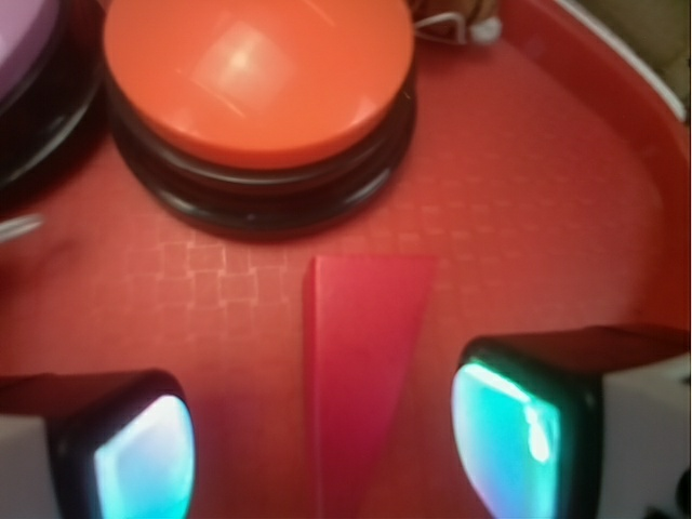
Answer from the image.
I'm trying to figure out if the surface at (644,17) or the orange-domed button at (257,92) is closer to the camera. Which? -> The orange-domed button at (257,92)
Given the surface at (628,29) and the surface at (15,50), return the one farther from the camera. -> The surface at (628,29)
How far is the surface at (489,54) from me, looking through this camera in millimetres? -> About 126 millimeters
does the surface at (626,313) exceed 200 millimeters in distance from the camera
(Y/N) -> N
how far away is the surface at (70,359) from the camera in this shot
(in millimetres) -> About 87 millimeters
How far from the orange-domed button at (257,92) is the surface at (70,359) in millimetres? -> About 81 millimeters
